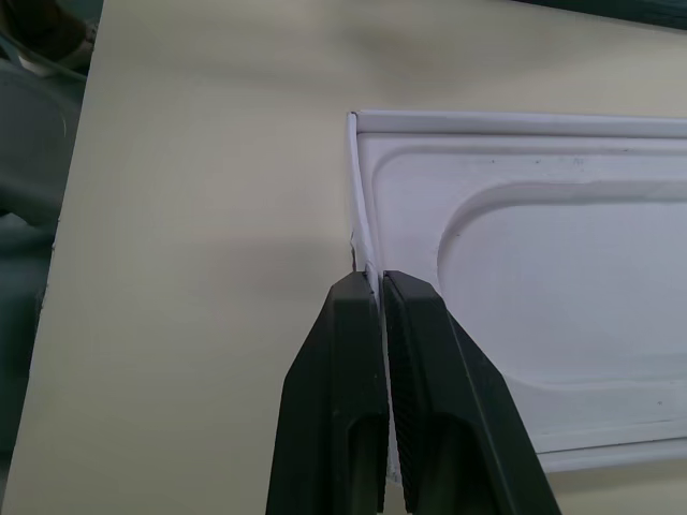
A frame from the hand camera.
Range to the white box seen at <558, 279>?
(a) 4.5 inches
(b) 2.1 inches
(a)
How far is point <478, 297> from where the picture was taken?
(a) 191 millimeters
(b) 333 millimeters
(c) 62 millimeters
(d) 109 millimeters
(d)
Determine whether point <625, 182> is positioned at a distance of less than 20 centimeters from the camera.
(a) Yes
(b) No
(a)
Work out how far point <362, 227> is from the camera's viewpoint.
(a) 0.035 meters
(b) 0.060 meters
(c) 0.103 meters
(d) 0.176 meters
(c)
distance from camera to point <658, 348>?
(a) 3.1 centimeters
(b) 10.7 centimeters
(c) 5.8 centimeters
(b)
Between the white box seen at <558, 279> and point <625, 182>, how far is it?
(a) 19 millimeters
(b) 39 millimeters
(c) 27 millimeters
(b)
